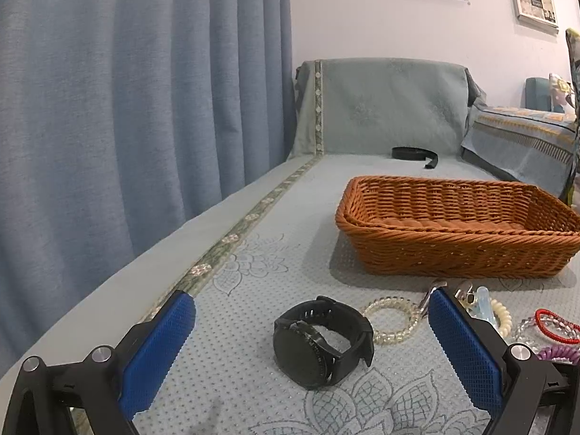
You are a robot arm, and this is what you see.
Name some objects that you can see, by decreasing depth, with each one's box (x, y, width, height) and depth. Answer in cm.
black strap: [392, 147, 46, 22]; 108.4 cm
pearl bead bracelet: [361, 297, 61, 48]; 23.0 cm
black smartwatch: [273, 296, 101, 93]; 16.0 cm

